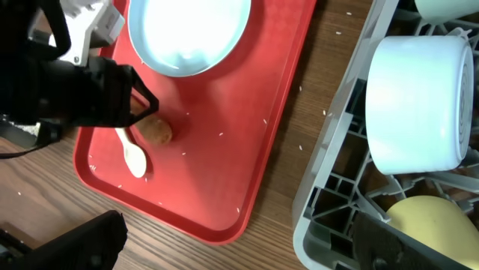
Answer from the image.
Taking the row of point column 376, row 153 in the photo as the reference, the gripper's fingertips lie below it.
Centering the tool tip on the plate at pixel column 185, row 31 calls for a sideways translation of 3.0 inches left.
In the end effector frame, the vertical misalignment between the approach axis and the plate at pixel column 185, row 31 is 2.4 inches up.
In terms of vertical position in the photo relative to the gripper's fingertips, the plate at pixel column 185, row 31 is further up.
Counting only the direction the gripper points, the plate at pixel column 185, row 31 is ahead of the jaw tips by 11.8 inches.
